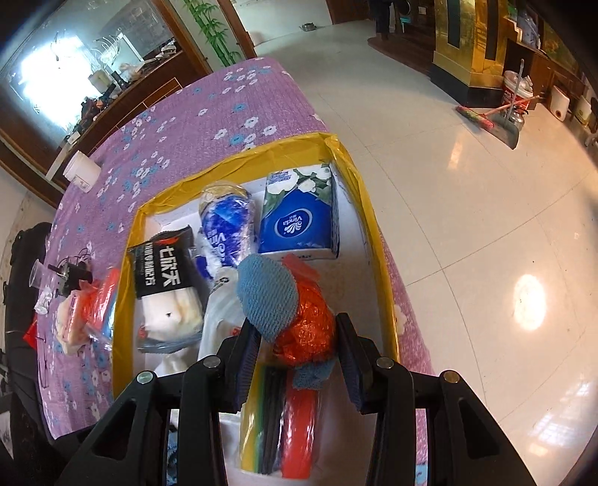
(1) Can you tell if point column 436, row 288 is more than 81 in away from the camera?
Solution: No
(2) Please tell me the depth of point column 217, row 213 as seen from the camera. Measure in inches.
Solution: 6.7
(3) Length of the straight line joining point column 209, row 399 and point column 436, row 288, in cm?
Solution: 98.9
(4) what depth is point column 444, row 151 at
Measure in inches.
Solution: 40.7
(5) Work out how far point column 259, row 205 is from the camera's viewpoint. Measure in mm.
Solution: 182
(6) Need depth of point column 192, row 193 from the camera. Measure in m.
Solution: 0.210
